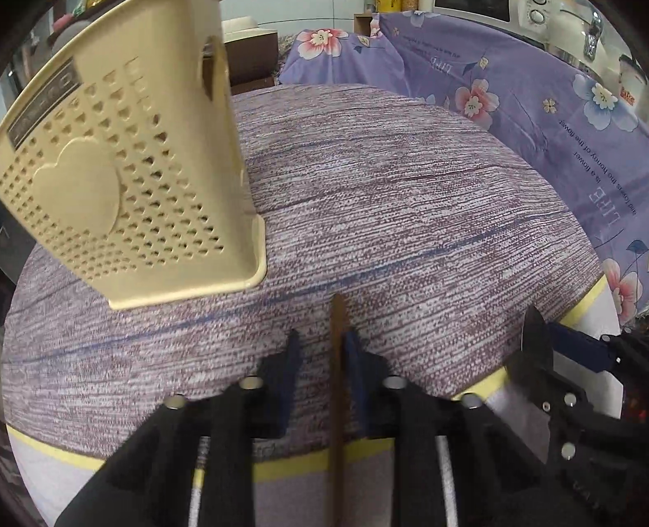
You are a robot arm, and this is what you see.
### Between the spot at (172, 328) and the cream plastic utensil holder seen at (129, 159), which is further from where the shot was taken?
the spot at (172, 328)

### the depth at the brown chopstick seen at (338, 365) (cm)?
11.6 centimetres

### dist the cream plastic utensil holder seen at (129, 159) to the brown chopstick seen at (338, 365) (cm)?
12.7 centimetres

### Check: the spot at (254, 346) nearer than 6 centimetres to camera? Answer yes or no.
no

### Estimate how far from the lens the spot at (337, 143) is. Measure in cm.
23.8 centimetres

